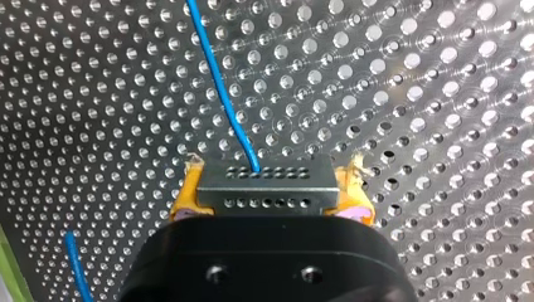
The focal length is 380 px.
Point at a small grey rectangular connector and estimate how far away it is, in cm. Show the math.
Position in the image: (294, 189)
Opposite edges: (199, 184), (336, 184)
Apparent size = 336 − 199 = 137 px
Physical size ≈ 4.2 cm
Depth = focal length × physical size ÷ apparent size = 380 × 4.2 ÷ 137 = 11.6 cm
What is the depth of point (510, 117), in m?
0.219
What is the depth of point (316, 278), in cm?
7.5
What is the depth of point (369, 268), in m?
0.075
